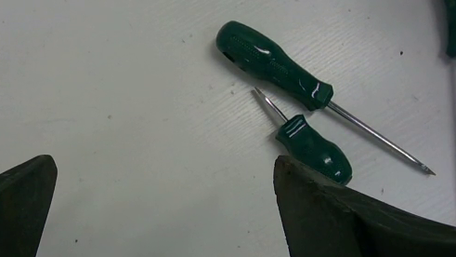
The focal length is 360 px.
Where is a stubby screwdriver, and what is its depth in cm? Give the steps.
Pixel: (302, 142)
Edges: (288, 150), (309, 126)
Apparent size = √((309 − 288)² + (150 − 126)²) = 32 px
Actual size ≈ 2.3 cm
Distance = focal length × actual size ÷ apparent size = 360 × 2.3 ÷ 32 = 25.9 cm
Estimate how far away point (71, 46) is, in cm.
30.2
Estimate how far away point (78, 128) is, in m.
0.294
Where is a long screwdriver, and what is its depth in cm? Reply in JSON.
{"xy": [253, 51], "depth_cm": 26.4}
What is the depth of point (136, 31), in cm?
30.0
